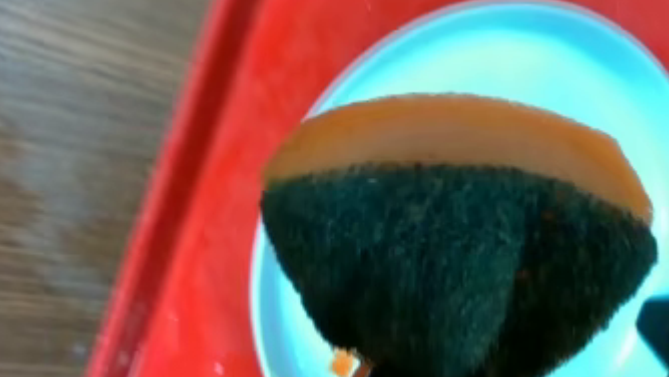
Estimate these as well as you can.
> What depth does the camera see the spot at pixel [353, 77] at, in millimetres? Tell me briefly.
Its depth is about 212 mm.
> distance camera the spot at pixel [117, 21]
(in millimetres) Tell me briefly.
Somewhere near 200 mm.
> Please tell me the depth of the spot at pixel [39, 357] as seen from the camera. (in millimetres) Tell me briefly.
Looks like 211 mm.
